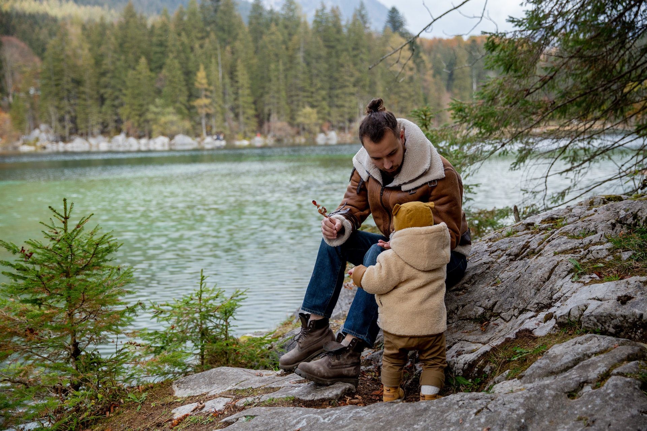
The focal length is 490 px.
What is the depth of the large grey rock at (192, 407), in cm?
277.0
